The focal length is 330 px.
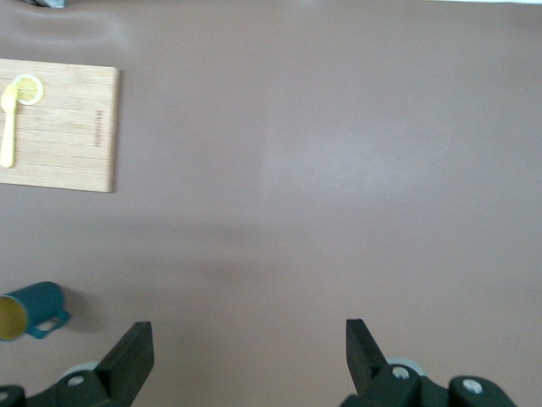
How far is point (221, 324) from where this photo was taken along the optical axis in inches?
25.12

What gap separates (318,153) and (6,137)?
1.961 ft

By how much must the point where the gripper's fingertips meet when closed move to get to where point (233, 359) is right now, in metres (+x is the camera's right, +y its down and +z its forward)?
(-0.067, 0.242, 0.475)

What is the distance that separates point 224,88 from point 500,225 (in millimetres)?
571

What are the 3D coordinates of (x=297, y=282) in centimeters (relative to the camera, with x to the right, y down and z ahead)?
(4.7, 14.9, 62.6)

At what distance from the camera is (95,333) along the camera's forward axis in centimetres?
65.5

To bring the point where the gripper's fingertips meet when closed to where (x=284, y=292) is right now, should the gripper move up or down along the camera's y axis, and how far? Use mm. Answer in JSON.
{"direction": "down", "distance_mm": 107}

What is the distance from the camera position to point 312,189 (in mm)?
617

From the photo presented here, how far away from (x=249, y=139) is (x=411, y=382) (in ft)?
1.831

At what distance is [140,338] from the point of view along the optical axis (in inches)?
5.30

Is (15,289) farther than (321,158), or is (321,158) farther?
(15,289)

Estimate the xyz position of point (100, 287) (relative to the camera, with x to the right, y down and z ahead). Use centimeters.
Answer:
(-34.5, 16.6, 65.1)

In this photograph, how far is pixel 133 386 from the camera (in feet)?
0.410

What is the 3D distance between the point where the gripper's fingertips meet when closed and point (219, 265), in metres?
0.483

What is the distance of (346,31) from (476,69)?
244 millimetres

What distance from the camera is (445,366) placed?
0.615m

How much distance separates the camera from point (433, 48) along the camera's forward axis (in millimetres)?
592

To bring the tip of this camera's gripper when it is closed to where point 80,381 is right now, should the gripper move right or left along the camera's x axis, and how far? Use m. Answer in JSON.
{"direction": "left", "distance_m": 0.049}

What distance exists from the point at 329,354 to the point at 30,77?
782 millimetres

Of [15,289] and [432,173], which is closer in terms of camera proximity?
[432,173]

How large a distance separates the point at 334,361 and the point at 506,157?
0.496m

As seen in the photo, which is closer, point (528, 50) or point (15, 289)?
point (528, 50)

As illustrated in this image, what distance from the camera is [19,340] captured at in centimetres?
66.3

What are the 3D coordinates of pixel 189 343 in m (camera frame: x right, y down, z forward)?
(-0.165, 0.274, 0.644)

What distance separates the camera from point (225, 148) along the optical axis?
624 millimetres
